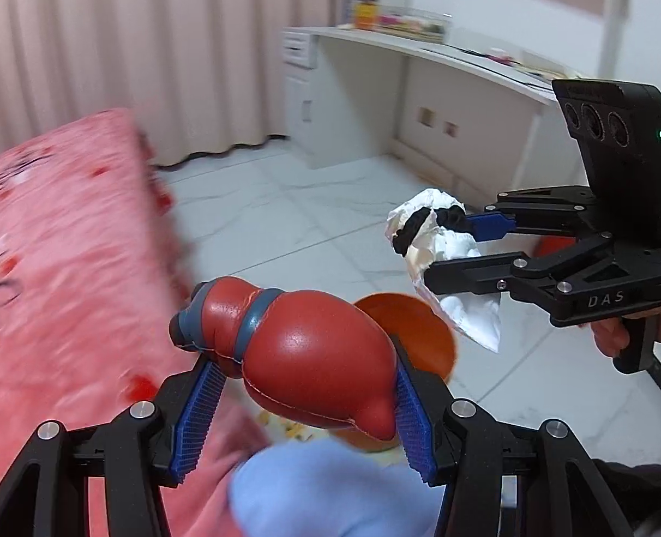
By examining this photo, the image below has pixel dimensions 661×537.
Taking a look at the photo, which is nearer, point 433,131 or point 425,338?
point 425,338

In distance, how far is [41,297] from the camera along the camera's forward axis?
0.349 m

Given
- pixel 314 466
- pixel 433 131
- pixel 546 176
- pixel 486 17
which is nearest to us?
pixel 314 466

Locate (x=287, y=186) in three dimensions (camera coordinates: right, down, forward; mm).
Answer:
(-204, -393, 1561)

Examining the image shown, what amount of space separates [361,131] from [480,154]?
63.7 centimetres

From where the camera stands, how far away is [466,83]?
1.303 m

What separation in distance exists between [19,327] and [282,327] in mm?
468

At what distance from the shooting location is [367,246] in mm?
1277

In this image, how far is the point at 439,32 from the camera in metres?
1.197

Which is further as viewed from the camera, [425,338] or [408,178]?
[408,178]

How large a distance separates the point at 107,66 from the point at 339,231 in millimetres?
1336

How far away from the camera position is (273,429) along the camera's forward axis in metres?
0.721

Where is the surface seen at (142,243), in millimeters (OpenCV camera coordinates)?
(-301, -40, 480)

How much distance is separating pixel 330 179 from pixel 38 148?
131.6 centimetres

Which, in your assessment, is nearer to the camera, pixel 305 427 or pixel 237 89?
pixel 305 427

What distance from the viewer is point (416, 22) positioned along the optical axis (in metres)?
1.169

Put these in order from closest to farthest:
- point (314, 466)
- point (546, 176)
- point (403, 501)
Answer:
point (403, 501), point (314, 466), point (546, 176)

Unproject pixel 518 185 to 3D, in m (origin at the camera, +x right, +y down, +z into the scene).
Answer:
(0.491, -0.212, 0.753)

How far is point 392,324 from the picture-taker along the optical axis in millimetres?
670

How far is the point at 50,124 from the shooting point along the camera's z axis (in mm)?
1001

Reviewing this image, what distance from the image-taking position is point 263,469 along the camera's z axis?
26.7 cm

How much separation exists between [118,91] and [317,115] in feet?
3.266

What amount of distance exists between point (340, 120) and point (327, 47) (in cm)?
39.6
